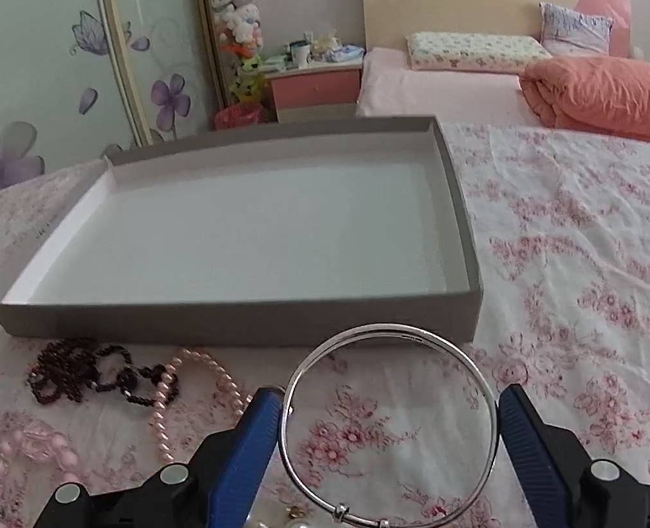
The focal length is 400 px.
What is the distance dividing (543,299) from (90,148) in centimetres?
152.5

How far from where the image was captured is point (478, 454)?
136 millimetres

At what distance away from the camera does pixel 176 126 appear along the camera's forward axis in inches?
70.80

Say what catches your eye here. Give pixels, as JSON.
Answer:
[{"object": "pale pink bead bracelet", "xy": [30, 454]}, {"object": "thin silver bangle", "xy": [385, 333]}]

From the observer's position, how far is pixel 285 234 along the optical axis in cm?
26.2

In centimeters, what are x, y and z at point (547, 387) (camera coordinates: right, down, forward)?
(9.8, 5.5, 15.2)

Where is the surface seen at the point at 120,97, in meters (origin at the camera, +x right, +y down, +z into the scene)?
(-0.862, -0.680, 1.382)

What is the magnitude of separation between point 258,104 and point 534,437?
2173 millimetres

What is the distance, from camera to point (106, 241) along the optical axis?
300mm

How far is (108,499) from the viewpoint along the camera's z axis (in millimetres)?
70

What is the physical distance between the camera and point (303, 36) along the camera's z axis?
1.98 metres

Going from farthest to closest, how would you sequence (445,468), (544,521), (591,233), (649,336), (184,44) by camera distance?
(184,44), (591,233), (649,336), (445,468), (544,521)

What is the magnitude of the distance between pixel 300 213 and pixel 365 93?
1.31 metres

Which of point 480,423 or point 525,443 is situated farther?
point 480,423

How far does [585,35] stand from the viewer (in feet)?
4.88

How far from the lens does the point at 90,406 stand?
18.1 centimetres

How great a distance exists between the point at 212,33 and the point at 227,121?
0.62m

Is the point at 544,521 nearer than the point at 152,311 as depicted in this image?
Yes
